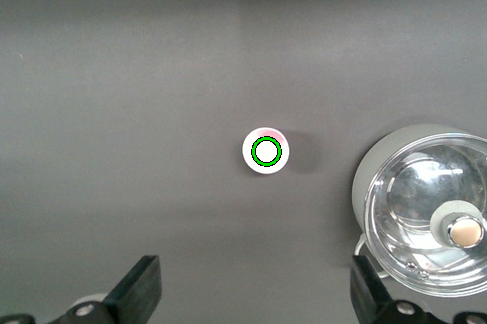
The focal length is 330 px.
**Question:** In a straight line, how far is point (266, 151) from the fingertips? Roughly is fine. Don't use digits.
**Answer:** forty-four centimetres

